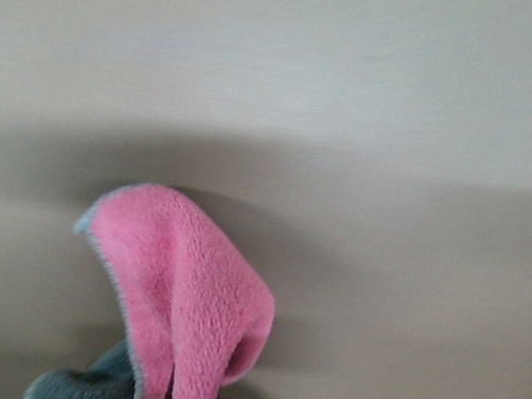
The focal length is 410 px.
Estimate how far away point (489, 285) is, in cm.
17.4
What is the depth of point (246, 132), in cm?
16.1
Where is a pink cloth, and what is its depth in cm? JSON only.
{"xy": [197, 308], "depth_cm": 12.1}
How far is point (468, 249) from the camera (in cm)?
17.0
